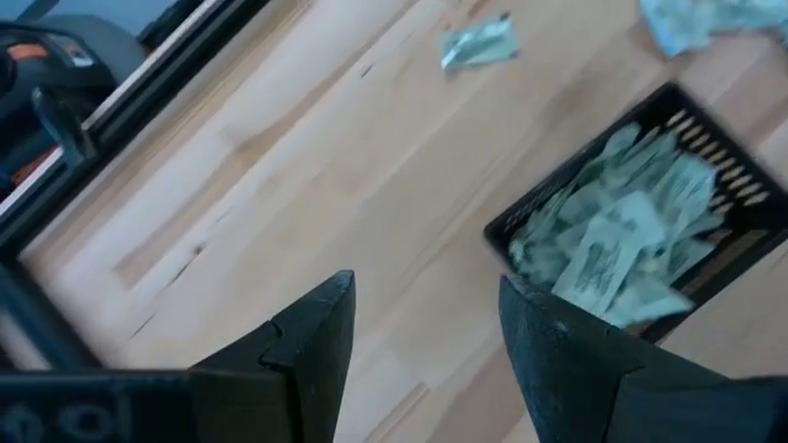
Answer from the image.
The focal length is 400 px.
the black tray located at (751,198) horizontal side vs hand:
right
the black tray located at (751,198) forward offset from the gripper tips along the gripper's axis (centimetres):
14.1
